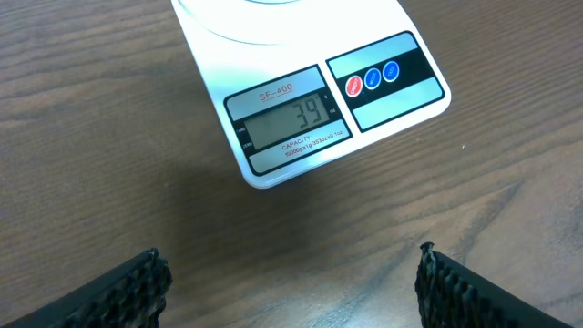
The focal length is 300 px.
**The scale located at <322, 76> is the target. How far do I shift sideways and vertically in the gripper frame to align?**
Right: 0.8 inches, up: 1.5 inches

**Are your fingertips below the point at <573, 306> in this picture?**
No

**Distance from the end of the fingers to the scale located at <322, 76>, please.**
5.5 inches

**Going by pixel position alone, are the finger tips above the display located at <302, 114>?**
No

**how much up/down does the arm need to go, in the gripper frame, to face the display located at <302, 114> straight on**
Up: 0.7 inches

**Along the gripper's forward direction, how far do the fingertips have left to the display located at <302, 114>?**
4.5 inches

